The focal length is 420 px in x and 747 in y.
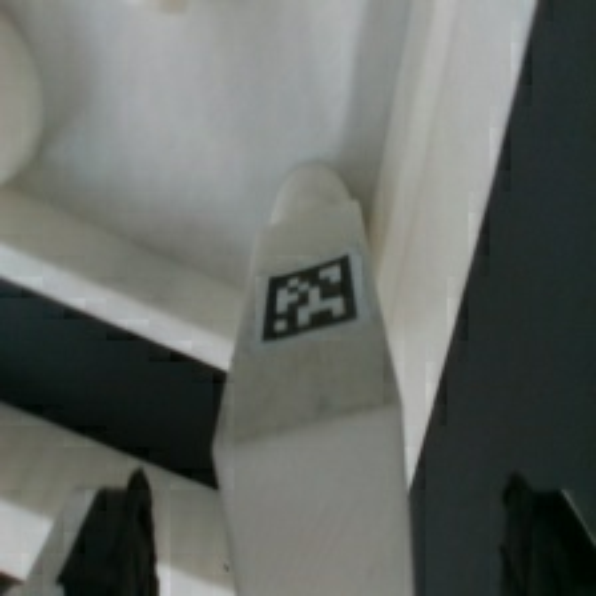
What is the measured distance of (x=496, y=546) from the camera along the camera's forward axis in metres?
0.197

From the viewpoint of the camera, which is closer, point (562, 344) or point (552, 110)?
point (552, 110)

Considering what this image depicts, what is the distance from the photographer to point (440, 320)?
5.35 inches

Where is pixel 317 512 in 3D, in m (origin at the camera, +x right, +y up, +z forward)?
(0.003, -0.021, 0.071)

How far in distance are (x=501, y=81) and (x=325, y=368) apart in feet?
0.258

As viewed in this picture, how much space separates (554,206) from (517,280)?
2.0 centimetres

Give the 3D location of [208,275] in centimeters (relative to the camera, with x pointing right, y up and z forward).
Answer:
(-3.6, 0.4, 16.0)

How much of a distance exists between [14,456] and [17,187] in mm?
58

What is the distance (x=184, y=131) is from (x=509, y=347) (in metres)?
0.136

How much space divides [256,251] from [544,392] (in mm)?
133

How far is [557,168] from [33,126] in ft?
0.612

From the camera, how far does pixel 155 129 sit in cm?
14.8

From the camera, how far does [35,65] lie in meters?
0.143

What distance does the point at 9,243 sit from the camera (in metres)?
0.137

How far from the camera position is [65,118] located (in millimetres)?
147

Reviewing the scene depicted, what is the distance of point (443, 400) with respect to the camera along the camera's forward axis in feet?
0.584

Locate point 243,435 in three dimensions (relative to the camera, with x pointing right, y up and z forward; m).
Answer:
(-0.010, -0.013, 0.069)

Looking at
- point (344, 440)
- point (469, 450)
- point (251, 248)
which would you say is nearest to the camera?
point (344, 440)

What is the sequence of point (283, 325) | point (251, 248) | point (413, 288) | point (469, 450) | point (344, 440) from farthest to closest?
point (469, 450) → point (251, 248) → point (413, 288) → point (283, 325) → point (344, 440)

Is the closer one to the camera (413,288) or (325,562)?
(325,562)

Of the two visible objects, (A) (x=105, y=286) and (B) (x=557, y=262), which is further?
(B) (x=557, y=262)

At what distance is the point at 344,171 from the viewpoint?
15.2 centimetres

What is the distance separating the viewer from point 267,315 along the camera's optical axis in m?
0.093
